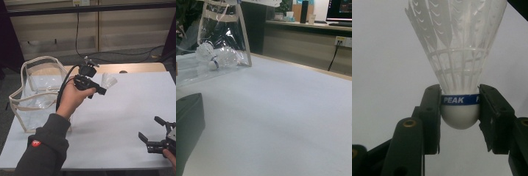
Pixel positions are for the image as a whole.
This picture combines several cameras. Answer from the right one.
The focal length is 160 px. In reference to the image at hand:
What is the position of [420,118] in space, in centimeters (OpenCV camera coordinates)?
(-0.9, 1.4, 7.5)

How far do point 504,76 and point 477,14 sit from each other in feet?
0.962

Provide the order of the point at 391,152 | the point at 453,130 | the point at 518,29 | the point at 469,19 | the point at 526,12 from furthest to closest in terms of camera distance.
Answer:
the point at 526,12
the point at 518,29
the point at 453,130
the point at 469,19
the point at 391,152

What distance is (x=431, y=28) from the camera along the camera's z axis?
0.259 ft

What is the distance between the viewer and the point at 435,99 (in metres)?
0.086

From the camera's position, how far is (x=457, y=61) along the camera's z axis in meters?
0.083

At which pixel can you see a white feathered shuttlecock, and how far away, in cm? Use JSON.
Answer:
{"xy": [459, 55], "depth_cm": 8.1}

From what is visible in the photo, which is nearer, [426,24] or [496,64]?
[426,24]

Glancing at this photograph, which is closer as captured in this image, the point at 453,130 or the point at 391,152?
the point at 391,152

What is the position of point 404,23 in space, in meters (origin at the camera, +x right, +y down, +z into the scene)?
(-0.071, -0.129, 0.322)

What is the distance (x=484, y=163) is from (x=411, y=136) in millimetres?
252

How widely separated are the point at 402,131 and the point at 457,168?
0.227m

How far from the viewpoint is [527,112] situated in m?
0.326

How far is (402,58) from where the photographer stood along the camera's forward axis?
0.973ft

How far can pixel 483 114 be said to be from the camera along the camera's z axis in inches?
3.50

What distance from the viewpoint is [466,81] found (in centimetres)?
8.8

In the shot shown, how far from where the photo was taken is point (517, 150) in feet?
0.225

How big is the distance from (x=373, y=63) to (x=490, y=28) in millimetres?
245
